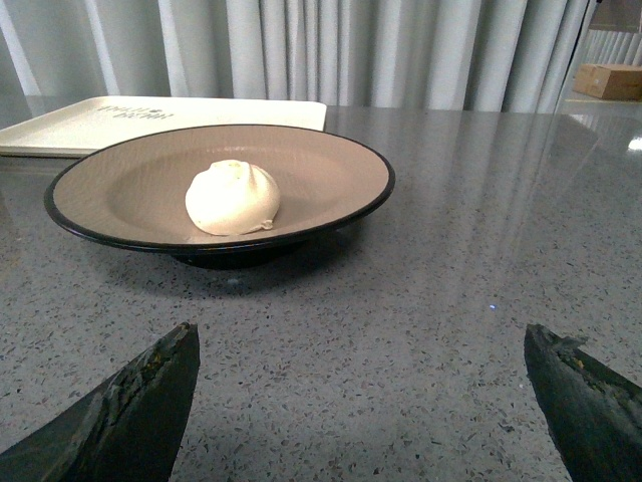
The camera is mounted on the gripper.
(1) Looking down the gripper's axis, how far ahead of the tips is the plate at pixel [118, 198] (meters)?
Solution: 0.166 meters
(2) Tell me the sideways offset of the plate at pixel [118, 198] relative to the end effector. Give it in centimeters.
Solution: 14.2 centimeters left
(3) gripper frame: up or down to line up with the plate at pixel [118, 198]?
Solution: down
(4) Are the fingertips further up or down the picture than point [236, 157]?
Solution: down
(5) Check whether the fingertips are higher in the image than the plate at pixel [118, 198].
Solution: no
